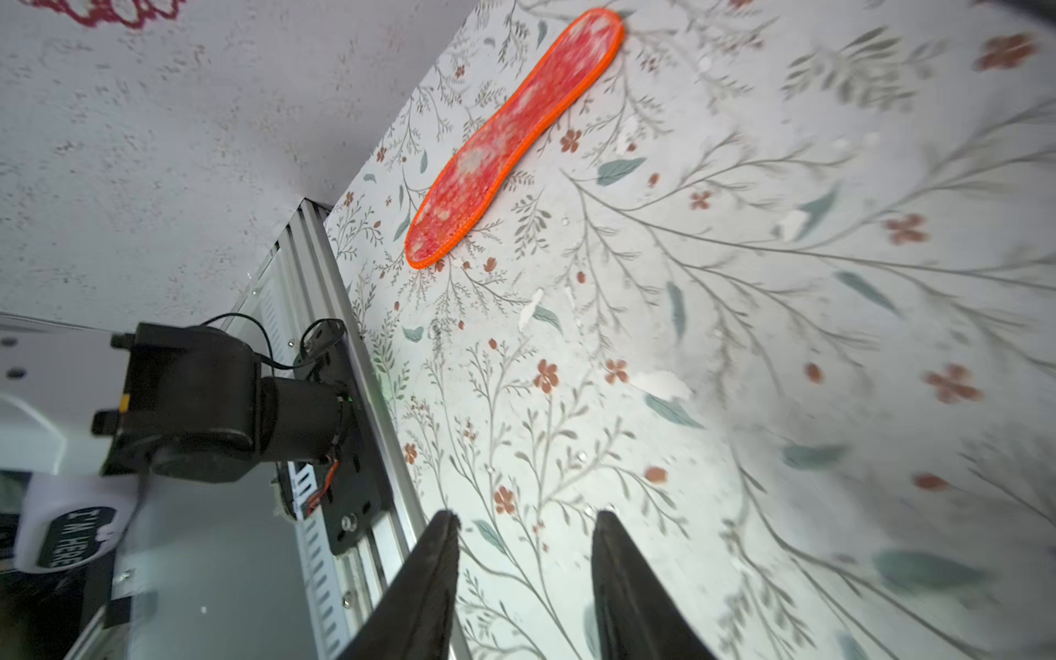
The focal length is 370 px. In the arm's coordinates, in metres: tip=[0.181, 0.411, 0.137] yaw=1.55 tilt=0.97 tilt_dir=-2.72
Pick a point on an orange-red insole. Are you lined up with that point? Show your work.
Orange-red insole: at (584, 49)
Going straight down, the gripper lands at: (651, 507)
Gap right in the picture ≈ -0.007 m
Gap up in the picture ≈ 0.296 m
Picture right, in the arm's axes = (cos(yaw), sin(yaw)) = (cos(1.55), sin(1.55)) = (0.021, 1.000)
Picture up, in the arm's axes = (-sin(yaw), cos(yaw)) = (-1.000, 0.021)
Move = gap right × picture right + gap up × picture up = -0.007 × (0.021, 1.000) + 0.296 × (-1.000, 0.021) = (-0.296, -0.001) m
Target = tip + move = (0.181, 0.411) + (-0.296, -0.001) = (-0.115, 0.410) m
Distance to move = √((-0.296)² + (-0.001)²) = 0.296 m
Lined up (within 0.02 m)? 0.296 ≥ 0.02, so no
